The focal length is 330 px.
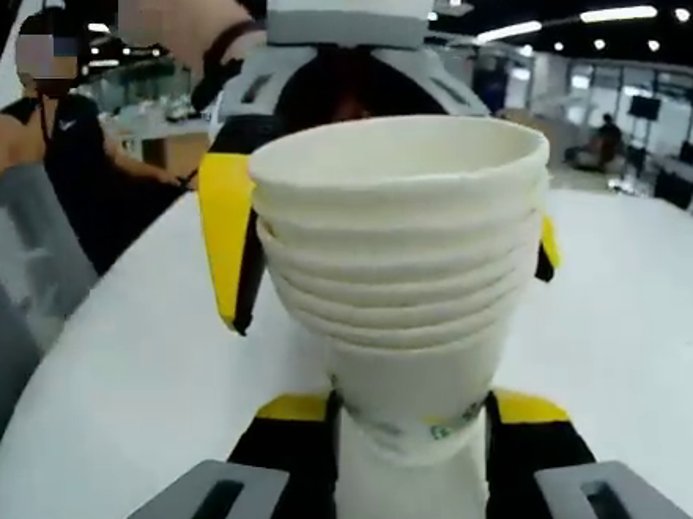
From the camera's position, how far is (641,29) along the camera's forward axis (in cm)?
237.7

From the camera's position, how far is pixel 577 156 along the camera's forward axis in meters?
3.837

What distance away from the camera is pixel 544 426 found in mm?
76

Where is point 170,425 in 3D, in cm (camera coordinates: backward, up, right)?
(-17.0, -10.2, -11.5)

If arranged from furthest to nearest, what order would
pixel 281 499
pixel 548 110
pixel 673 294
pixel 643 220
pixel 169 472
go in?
1. pixel 548 110
2. pixel 643 220
3. pixel 673 294
4. pixel 169 472
5. pixel 281 499

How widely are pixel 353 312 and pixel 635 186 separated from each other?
188.00 inches

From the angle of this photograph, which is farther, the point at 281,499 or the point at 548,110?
the point at 548,110

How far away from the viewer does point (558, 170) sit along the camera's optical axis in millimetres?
3853

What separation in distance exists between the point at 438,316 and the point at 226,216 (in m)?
0.076

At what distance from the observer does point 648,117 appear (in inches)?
100.53

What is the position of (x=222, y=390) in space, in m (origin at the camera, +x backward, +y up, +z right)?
(-0.199, -0.086, -0.085)

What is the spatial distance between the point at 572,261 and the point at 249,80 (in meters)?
0.386

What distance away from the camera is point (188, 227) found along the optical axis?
0.431 meters

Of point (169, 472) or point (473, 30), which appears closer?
point (169, 472)

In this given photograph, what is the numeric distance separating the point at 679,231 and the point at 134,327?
892mm

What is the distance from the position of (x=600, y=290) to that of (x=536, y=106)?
5.678 metres

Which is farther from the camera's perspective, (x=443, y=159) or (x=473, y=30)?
(x=473, y=30)

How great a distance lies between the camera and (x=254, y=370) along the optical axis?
8.53 inches

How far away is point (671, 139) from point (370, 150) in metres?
5.239

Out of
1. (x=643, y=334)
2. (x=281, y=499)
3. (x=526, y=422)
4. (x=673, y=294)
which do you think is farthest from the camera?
(x=673, y=294)

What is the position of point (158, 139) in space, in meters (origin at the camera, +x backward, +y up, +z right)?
(-1.772, 0.720, -1.222)

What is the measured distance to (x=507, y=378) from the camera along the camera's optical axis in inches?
7.87

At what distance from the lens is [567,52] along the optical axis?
388.9 cm
